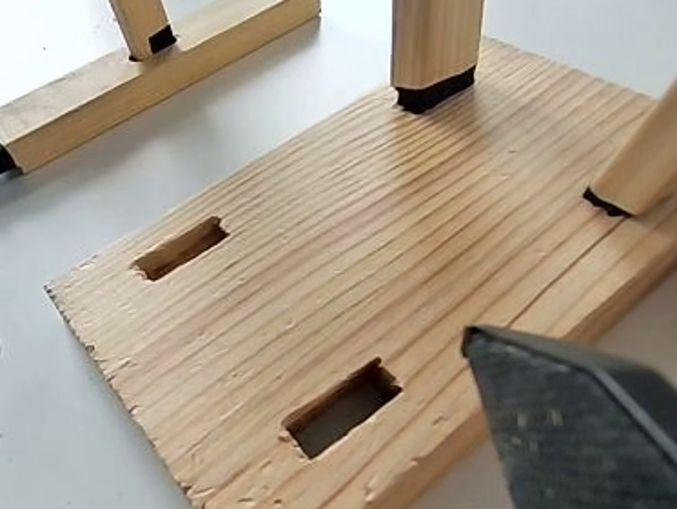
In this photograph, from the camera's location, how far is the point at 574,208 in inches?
7.57

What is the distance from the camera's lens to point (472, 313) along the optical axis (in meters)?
0.167

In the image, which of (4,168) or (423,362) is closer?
(423,362)

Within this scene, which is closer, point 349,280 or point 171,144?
point 349,280

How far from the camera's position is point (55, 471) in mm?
160

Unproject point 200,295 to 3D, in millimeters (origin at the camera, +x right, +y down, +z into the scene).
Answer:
(-45, 13, 177)

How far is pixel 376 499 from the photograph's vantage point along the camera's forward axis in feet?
0.440

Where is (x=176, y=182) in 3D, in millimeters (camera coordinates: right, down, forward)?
(-75, -33, 251)

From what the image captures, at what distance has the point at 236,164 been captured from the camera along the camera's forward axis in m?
0.255

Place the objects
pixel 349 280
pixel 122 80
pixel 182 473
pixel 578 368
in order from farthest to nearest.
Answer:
pixel 122 80 > pixel 349 280 > pixel 182 473 > pixel 578 368

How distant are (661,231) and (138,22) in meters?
0.252

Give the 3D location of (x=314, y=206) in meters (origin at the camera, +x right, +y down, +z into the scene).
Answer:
(-0.009, -0.017, 0.201)

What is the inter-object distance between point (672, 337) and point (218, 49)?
0.813 ft

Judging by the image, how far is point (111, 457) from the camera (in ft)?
0.537

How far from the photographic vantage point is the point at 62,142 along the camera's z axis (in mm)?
270

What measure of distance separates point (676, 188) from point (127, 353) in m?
0.176

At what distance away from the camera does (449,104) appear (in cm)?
23.4

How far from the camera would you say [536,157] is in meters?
0.210

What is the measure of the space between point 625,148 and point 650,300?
0.166 feet

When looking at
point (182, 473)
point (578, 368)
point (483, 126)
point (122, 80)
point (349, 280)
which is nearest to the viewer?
point (578, 368)

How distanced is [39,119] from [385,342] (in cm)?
21.5

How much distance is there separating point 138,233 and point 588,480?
16.9 cm
